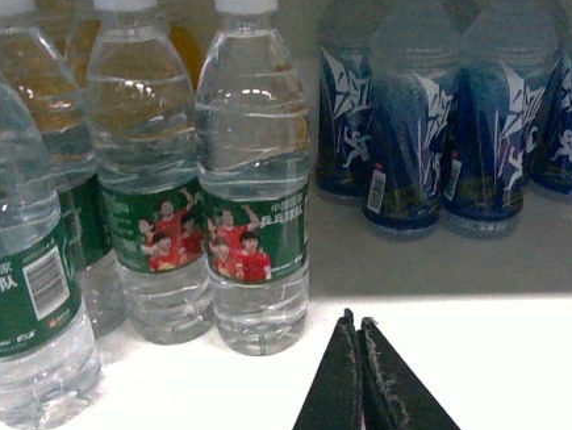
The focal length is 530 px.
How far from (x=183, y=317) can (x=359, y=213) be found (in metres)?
0.21

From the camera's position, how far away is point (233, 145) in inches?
10.43

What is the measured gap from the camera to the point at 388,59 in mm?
387

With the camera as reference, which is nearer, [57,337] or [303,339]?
[57,337]

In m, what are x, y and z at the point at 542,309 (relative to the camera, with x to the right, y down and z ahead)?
(0.184, 0.068, 0.370)

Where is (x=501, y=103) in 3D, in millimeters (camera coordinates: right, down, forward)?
(163, -84, 391)

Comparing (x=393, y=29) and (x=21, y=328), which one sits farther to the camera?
(x=393, y=29)

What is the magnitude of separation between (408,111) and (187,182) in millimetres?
189

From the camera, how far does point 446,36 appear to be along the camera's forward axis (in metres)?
0.38

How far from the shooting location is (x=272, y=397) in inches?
12.15

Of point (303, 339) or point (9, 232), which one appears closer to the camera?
point (9, 232)

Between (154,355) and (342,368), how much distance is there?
11.14 inches

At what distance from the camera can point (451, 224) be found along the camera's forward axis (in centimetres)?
45.8

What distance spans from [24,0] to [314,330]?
25.5cm

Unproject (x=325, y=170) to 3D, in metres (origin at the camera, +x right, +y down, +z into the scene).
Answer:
(0.038, -0.043, 0.503)

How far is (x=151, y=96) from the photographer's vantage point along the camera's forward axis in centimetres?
27.2

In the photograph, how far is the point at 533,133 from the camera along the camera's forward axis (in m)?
0.47

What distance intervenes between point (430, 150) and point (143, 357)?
0.26m

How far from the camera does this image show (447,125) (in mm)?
425

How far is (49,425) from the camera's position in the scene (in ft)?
0.95

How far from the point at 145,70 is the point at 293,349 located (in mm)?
193
